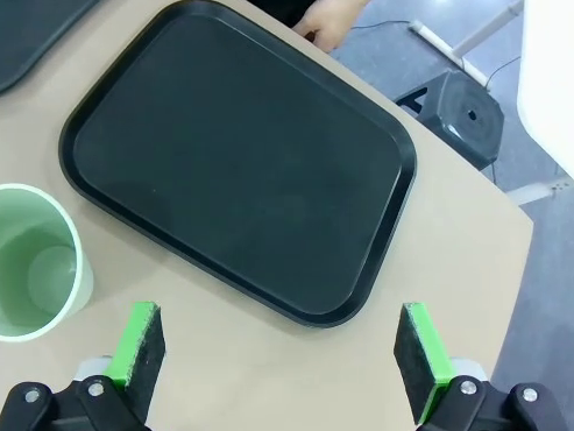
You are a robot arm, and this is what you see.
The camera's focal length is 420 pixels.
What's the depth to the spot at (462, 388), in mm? 93 mm
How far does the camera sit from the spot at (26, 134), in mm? 353 mm
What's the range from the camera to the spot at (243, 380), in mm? 377 mm
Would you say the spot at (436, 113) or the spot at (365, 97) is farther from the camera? The spot at (436, 113)
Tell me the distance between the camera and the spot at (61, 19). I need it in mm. 381 mm
